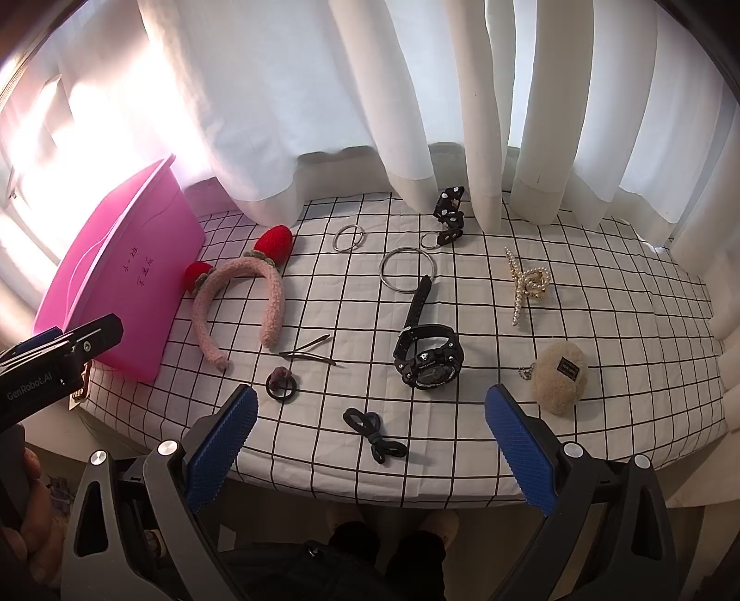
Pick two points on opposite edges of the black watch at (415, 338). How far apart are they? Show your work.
Real size ≈ 5.8 cm
Endpoints: (394, 349), (444, 325)
Size in the image = sqrt((444 - 394)^2 + (349 - 325)^2) = 55 px
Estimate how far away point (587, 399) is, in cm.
24.9
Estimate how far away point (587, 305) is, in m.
0.302
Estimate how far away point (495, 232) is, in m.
0.375
